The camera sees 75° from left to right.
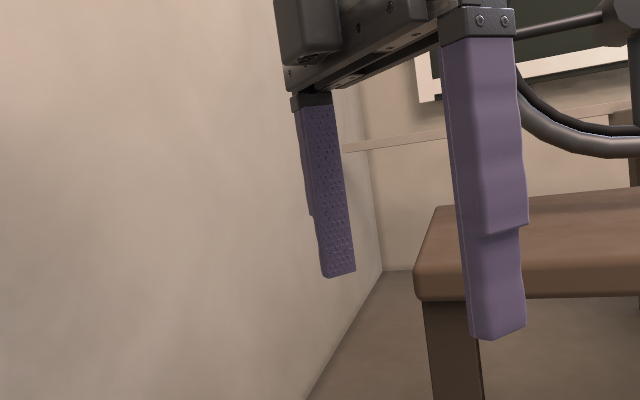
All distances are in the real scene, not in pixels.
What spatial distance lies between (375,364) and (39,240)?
1.180 metres

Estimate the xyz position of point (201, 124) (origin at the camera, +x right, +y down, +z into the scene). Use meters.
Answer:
(-0.262, -0.167, 0.926)

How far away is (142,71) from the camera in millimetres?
767

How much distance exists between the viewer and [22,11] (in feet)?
1.842

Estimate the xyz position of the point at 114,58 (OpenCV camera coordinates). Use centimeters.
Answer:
(-34.6, -23.8, 70.6)

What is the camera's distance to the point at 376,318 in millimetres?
1855

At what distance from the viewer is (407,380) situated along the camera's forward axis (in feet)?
4.338

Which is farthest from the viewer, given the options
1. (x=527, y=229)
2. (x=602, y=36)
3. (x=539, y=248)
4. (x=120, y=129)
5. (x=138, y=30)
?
(x=138, y=30)

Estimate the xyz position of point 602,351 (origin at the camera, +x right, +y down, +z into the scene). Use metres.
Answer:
(0.894, 0.480, 1.328)

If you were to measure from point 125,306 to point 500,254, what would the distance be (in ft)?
2.138

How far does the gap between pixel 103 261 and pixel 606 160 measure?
7.713ft

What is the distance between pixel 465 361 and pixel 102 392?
51.7 centimetres

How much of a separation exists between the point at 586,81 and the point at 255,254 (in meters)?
1.973

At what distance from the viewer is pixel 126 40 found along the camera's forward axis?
0.737 metres

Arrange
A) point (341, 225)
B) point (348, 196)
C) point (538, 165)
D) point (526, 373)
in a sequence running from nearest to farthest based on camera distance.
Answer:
point (341, 225) < point (526, 373) < point (348, 196) < point (538, 165)

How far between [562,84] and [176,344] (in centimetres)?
221.8

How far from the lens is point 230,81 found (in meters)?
1.066

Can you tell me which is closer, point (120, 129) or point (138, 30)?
point (120, 129)

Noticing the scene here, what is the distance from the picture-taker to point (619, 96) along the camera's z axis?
2083 mm

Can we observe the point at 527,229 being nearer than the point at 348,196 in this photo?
Yes

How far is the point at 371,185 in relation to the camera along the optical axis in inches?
99.81

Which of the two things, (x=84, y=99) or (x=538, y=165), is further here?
(x=538, y=165)

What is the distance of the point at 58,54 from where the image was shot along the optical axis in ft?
1.989
